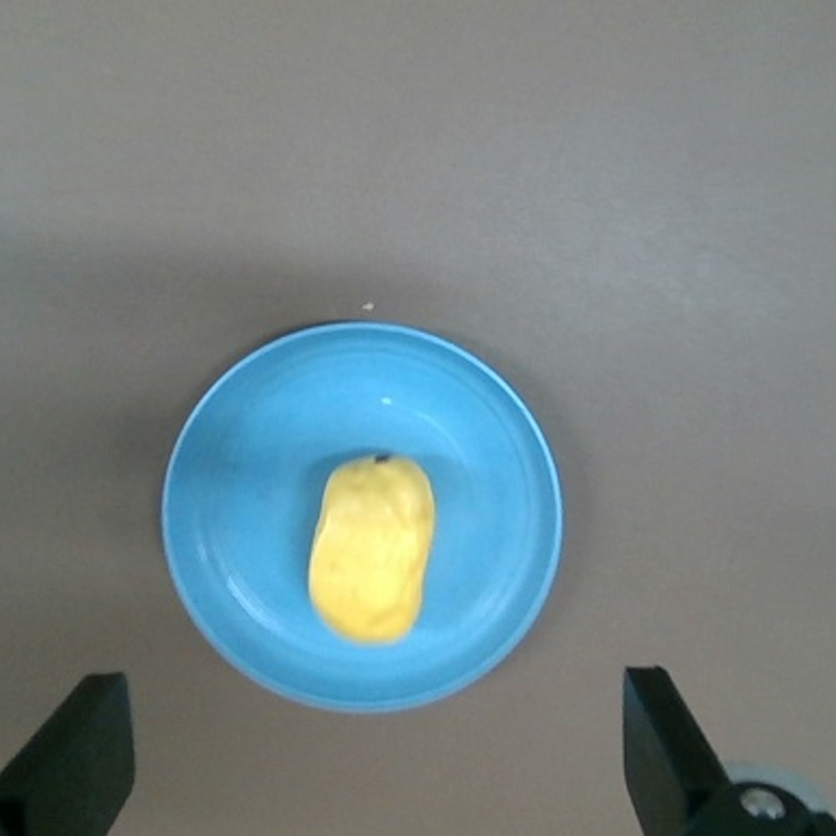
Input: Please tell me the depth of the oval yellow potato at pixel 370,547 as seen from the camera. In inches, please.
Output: Approximately 14.8 in.
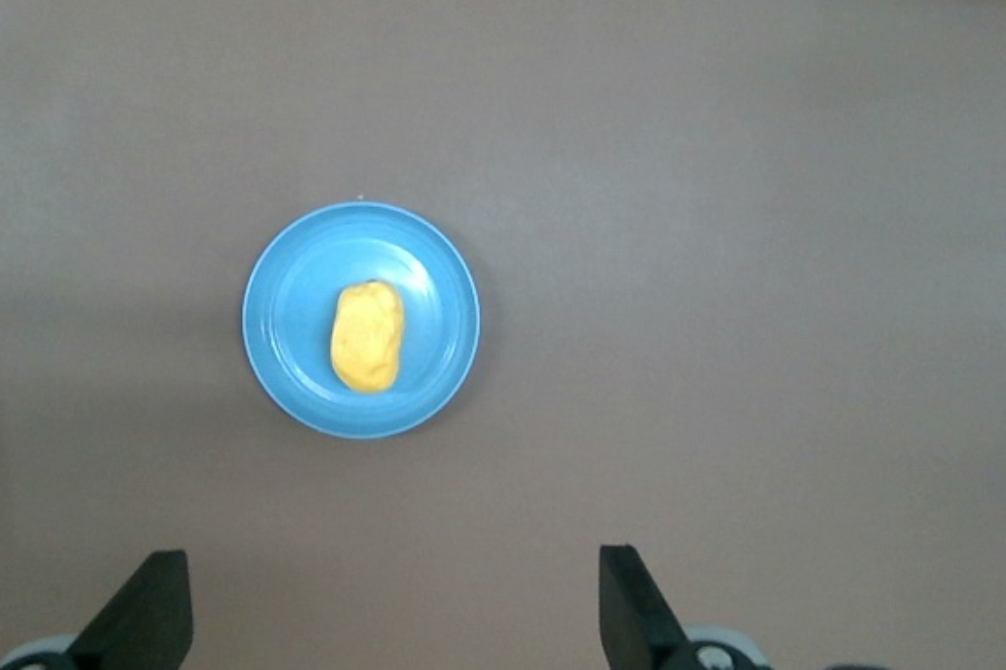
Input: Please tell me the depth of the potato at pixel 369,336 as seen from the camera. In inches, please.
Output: Approximately 21.5 in.
